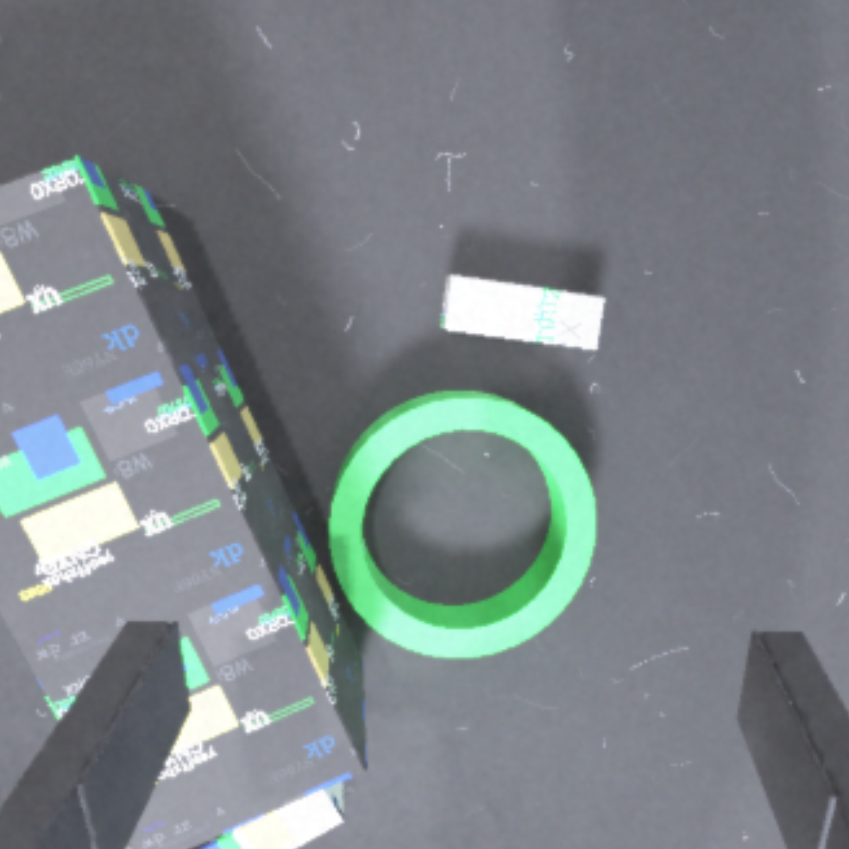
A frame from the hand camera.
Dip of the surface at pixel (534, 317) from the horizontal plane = 0 deg
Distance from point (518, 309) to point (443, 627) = 12 cm
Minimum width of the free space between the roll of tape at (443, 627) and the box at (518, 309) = 2 cm
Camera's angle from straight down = 10 deg
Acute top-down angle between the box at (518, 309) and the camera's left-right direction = 7 deg
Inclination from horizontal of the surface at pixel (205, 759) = 0 deg
